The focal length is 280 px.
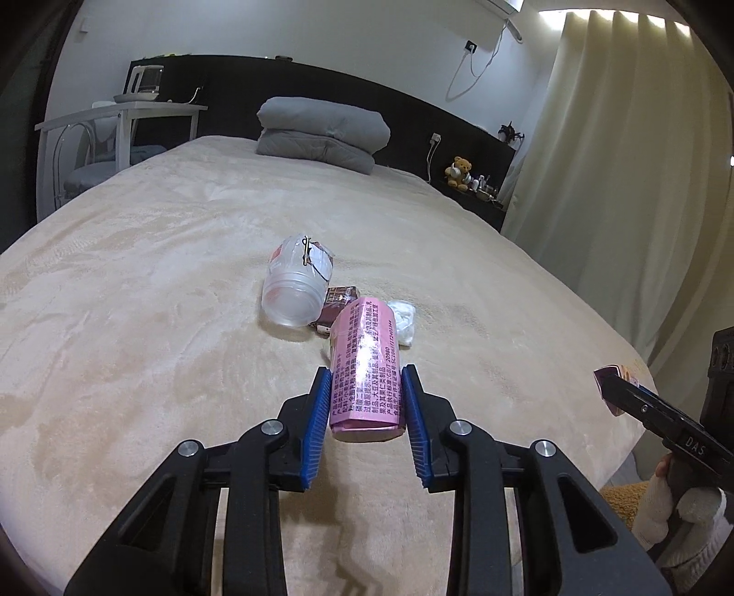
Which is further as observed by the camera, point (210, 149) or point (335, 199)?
point (210, 149)

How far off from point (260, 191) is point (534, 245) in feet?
5.846

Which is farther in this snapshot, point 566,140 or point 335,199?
point 566,140

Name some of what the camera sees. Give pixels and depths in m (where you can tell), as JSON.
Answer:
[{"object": "clear plastic cup", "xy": [293, 284]}, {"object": "teddy bear", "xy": [458, 172], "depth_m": 1.884}, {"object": "beige bed", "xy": [137, 274], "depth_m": 0.244}, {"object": "brown wrapper", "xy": [337, 304]}, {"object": "white desk", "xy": [123, 114]}, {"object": "pink snack packet", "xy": [362, 330], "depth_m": 0.123}]

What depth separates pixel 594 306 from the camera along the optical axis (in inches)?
43.42

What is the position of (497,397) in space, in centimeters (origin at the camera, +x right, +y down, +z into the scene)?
(14.0, 9.9, 27.4)

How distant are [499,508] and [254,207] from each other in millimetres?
567

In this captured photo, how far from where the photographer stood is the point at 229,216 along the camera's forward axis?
0.430 meters

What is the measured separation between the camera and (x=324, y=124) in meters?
1.182

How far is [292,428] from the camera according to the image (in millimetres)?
80

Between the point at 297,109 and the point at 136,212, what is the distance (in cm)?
110.7

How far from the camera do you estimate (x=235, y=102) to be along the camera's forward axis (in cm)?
128.7

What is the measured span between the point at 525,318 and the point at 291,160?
46.46 inches

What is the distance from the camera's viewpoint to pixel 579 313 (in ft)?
1.948

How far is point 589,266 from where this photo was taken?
1.170m

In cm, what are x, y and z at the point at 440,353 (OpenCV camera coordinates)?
(8.0, 5.3, 30.8)

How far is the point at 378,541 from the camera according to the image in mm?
140
